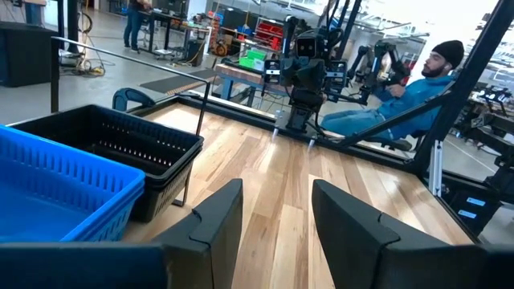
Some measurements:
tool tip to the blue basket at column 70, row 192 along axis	0.10 m
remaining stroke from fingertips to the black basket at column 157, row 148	0.22 m
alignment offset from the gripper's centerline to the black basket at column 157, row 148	left by 0.14 m, then down by 0.06 m
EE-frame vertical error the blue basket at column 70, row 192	down by 0.06 m
